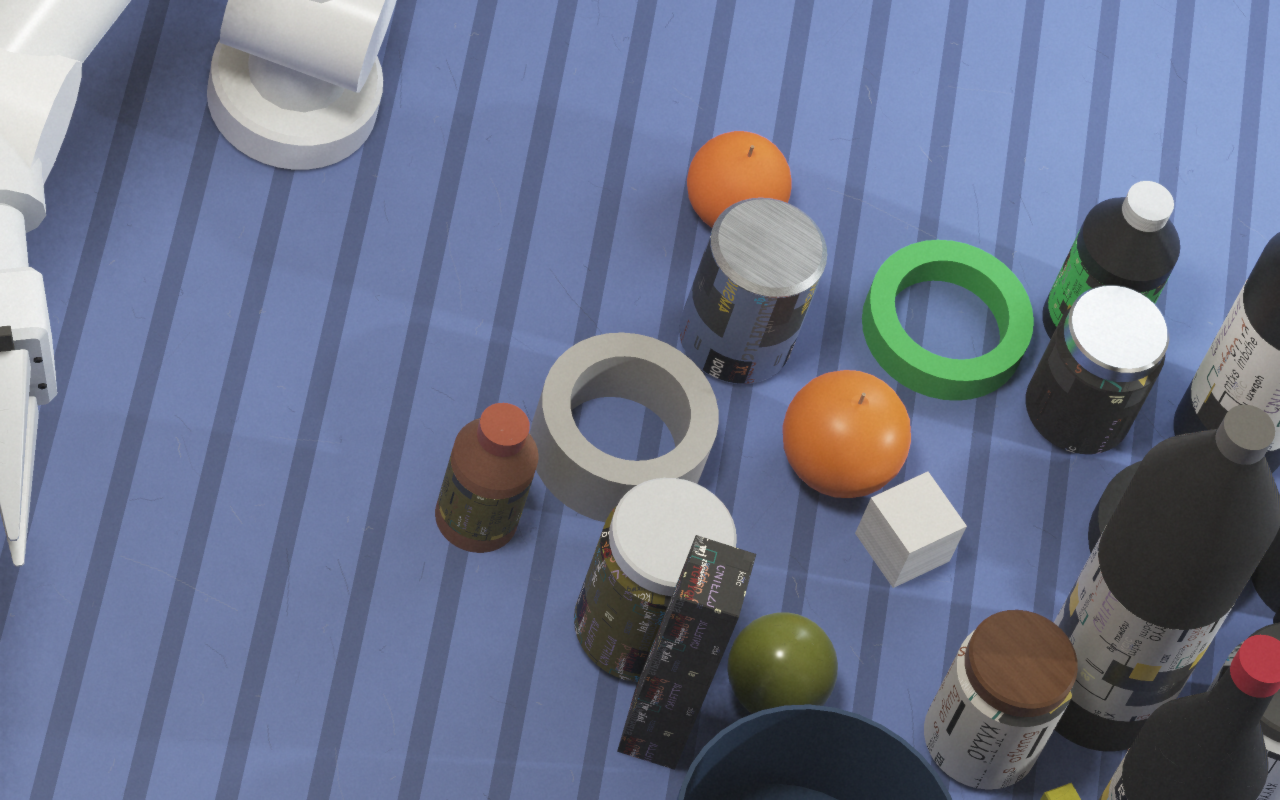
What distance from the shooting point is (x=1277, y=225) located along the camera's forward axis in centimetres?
294.8

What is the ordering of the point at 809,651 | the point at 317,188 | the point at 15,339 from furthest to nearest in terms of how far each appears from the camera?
the point at 317,188
the point at 809,651
the point at 15,339

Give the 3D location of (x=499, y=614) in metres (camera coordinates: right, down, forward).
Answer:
(-0.086, 0.131, 2.676)

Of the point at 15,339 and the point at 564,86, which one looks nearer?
the point at 15,339

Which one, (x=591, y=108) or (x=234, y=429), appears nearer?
(x=234, y=429)

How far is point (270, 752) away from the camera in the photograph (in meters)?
2.597

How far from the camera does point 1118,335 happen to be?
9.014ft

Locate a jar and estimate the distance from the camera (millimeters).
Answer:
(1001, 699), 2586 millimeters

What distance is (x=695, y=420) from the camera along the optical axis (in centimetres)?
271.9

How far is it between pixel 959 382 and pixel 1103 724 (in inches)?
10.11

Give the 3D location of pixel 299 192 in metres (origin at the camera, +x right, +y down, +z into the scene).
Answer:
(-0.218, -0.133, 2.813)

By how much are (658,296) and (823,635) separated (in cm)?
29.2

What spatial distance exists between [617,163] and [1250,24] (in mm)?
478

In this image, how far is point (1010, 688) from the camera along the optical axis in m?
2.589

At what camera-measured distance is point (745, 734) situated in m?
2.574

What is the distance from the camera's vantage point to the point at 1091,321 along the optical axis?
2.749m

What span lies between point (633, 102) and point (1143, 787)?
651 millimetres

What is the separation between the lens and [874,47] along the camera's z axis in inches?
116.68

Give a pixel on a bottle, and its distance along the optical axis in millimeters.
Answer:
(1118,250), 2771 millimeters
